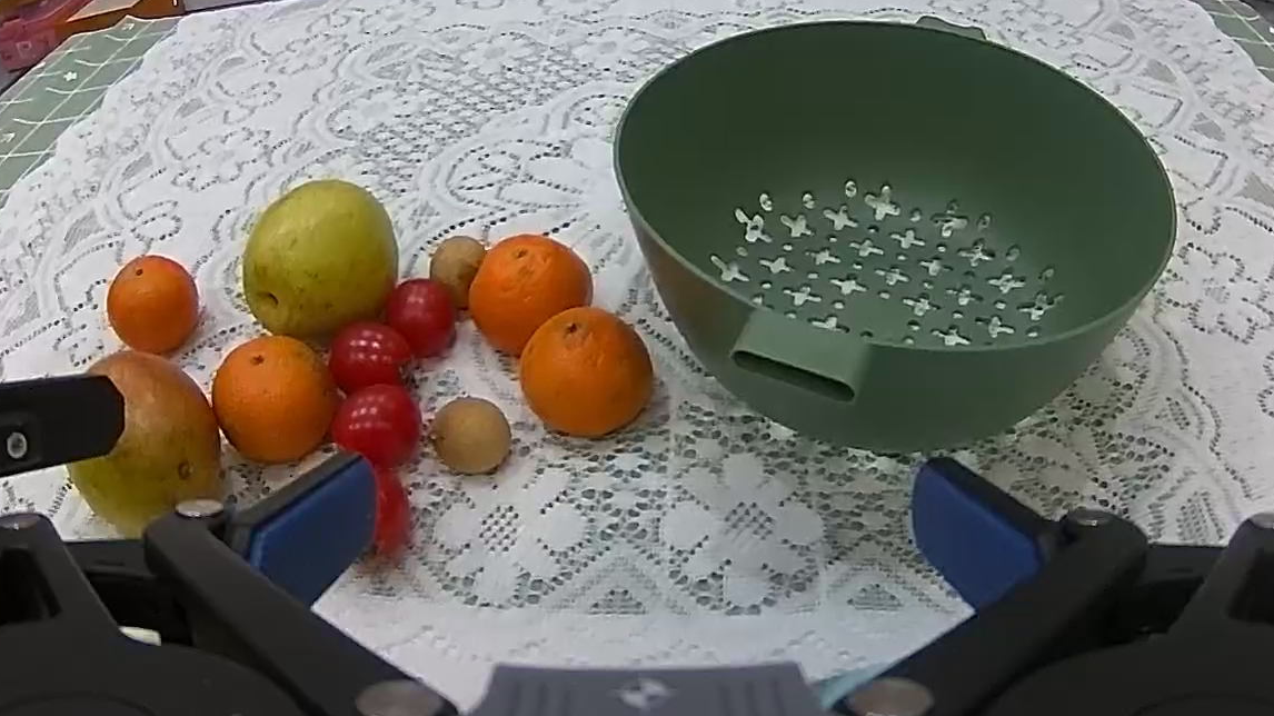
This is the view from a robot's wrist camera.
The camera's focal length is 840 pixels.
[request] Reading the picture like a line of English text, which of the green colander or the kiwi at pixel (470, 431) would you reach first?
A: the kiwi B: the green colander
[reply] A
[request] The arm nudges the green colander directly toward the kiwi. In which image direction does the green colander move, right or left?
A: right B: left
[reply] B
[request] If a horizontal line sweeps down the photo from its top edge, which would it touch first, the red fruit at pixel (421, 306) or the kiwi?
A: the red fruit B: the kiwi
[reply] A
